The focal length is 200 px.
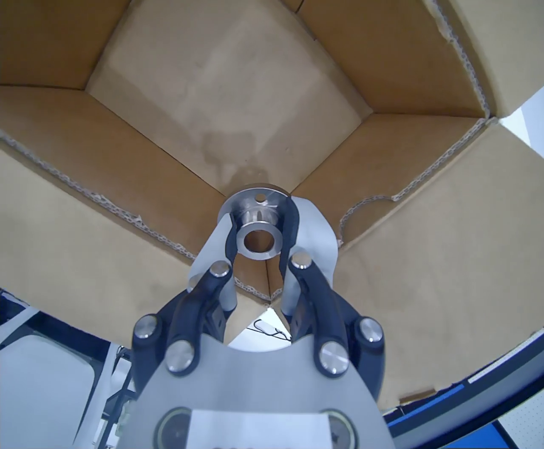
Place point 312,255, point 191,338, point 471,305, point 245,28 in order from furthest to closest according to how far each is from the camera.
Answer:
point 245,28 > point 471,305 > point 312,255 > point 191,338

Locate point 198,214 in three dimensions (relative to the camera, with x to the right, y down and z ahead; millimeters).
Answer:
(-72, -3, 222)

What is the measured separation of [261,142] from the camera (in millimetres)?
272

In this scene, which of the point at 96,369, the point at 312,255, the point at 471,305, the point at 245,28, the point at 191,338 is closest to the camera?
the point at 191,338

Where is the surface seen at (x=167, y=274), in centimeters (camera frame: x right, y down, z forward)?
(-7.8, 4.7, 16.4)

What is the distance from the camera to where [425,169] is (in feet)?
0.480

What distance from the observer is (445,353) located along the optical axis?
13.5 centimetres

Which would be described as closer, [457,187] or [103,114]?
[457,187]

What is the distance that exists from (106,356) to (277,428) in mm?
604

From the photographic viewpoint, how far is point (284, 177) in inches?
11.64

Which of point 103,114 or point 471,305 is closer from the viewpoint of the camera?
point 471,305

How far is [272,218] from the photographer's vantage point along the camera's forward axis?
12.0 centimetres

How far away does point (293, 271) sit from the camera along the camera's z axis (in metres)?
0.084

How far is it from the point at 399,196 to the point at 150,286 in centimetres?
21.3

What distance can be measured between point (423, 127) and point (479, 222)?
0.303 feet

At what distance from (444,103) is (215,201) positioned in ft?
0.829

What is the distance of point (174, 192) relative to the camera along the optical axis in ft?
0.716

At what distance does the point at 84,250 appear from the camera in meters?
0.147

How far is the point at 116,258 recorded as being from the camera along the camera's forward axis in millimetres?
153

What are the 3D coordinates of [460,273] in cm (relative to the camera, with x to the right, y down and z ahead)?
(14.0, 4.0, 13.3)

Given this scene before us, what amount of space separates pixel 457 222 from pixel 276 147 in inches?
8.28

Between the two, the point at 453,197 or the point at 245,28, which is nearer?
the point at 453,197

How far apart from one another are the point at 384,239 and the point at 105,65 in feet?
1.130
